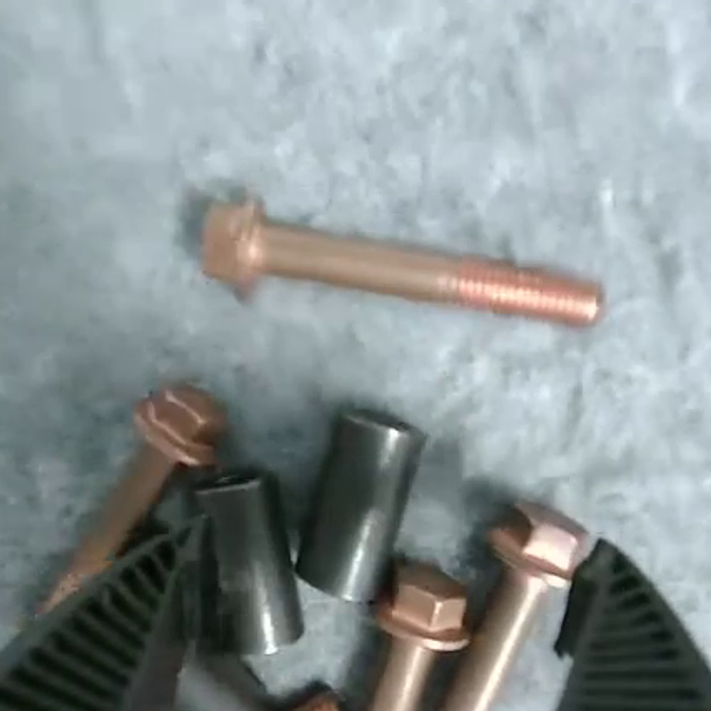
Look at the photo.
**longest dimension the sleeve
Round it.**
Approx. 3 cm.

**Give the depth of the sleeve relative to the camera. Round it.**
Approx. 14 cm.

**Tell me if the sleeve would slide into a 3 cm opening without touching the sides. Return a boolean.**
True

